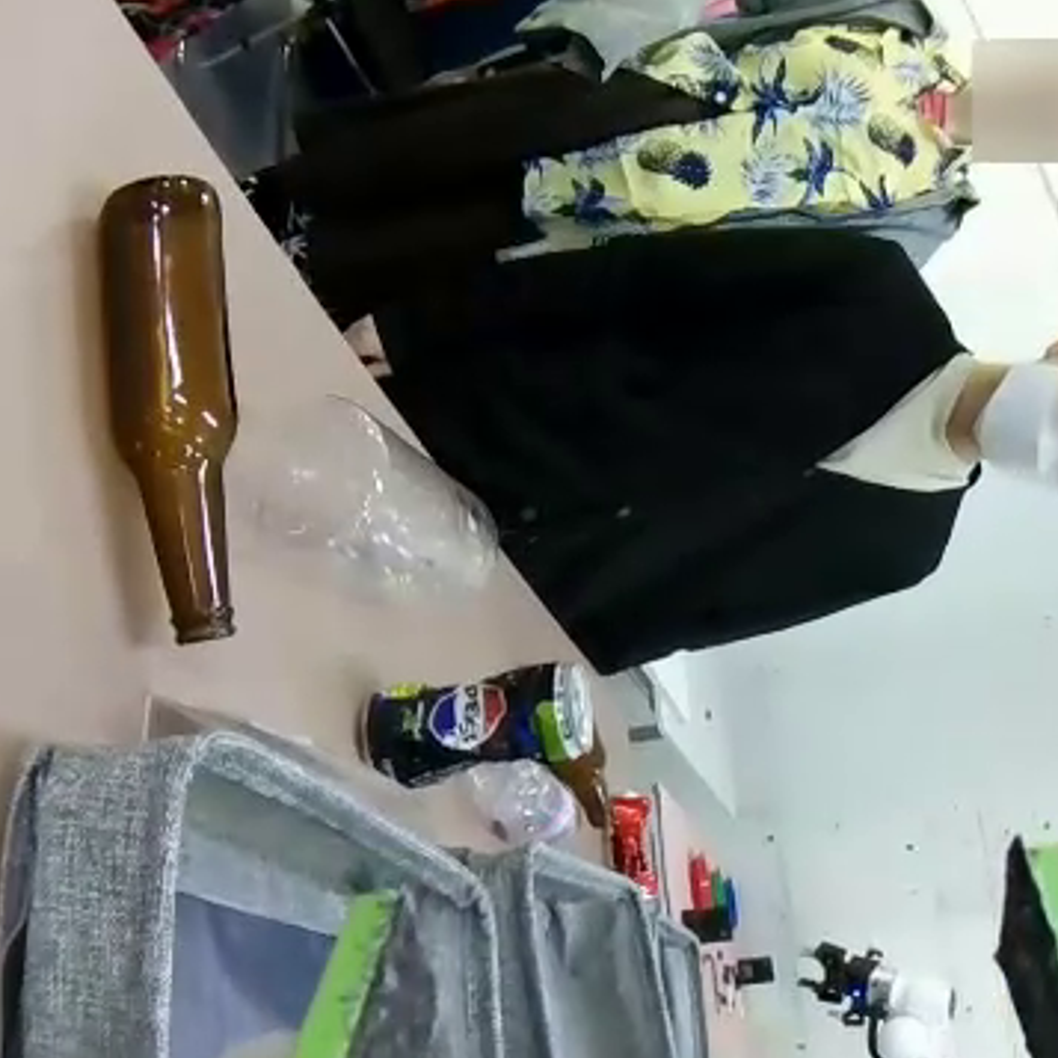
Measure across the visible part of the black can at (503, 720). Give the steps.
Actual span ≈ 13.3 cm
Edge pixels: (361, 740), (591, 709)
Span in pixels = √((591 - 361)² + (740 - 709)²) = 232 px
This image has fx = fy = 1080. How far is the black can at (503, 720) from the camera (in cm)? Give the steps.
Distance from the camera = focal length · actual span / span in pixels = 1080 · 13.3 / 232 = 61.9 cm
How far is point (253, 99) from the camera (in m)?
2.040
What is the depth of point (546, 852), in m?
0.632
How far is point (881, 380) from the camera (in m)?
0.972
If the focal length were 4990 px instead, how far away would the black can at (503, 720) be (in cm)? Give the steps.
Distance from the camera = focal length · actual span / span in pixels = 4990 · 13.3 / 232 = 286.1 cm
